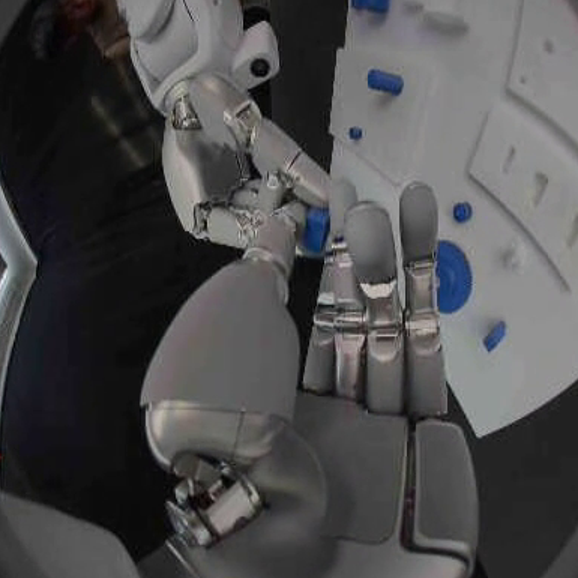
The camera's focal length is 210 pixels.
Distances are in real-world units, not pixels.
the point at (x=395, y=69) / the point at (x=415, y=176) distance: 3.5 inches
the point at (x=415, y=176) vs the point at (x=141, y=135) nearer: the point at (x=415, y=176)
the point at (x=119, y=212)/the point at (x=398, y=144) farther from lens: the point at (x=119, y=212)
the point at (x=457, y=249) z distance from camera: 5.7 inches
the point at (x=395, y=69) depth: 5.2 inches
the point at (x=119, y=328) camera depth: 26.7 inches
